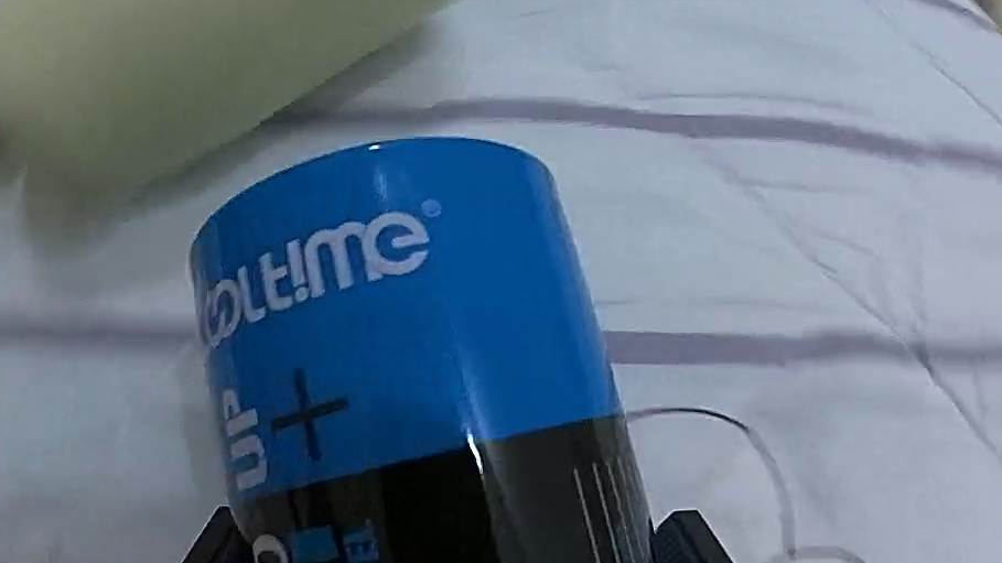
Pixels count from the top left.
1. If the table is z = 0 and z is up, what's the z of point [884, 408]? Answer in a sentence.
It's 0.0 cm up.
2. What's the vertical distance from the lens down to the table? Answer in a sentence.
The camera is at 14.5 cm.
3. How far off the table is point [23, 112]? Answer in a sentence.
Its height is 4.7 cm.
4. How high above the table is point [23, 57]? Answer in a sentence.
Its height is 5.4 cm.
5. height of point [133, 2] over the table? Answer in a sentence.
Its height is 5.5 cm.
